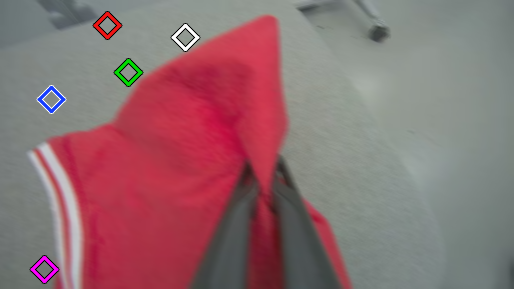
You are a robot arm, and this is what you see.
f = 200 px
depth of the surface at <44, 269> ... 15.7 centimeters.
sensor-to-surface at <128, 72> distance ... 24.0 centimeters.
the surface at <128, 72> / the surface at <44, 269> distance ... 21.5 centimeters.
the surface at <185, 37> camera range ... 26.8 centimeters.
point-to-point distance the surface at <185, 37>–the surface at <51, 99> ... 17.8 centimeters.
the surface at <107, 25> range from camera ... 27.9 centimeters.
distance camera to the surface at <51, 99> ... 22.3 centimeters.
